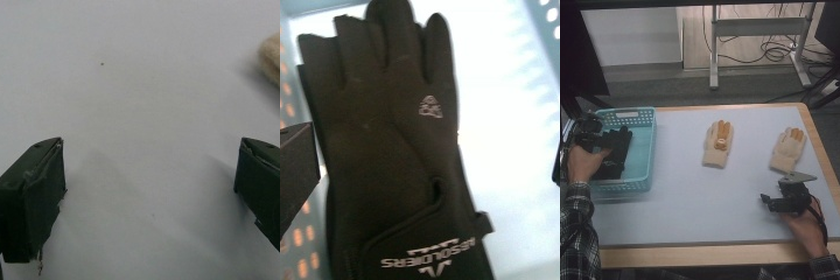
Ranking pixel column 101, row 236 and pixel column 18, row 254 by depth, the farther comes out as pixel column 101, row 236.
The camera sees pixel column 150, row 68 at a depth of 14 centimeters.
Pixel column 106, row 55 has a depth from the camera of 14 centimeters.
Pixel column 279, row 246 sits 7 centimeters from the camera.
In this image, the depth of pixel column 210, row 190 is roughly 11 centimeters.
